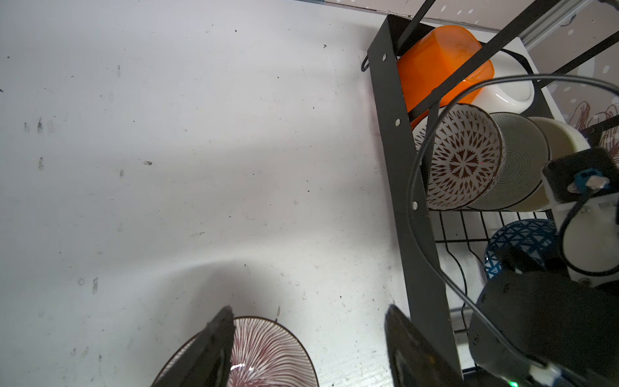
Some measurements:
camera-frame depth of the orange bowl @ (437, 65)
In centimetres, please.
About 24.9cm from the camera.

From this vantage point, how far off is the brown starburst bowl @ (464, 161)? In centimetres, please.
About 26.4cm.

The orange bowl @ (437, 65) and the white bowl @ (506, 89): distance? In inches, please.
approx 5.6in

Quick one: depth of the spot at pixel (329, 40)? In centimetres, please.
It's 35.1cm away.

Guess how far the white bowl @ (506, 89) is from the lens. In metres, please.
0.309m.

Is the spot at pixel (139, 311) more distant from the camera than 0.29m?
Nope

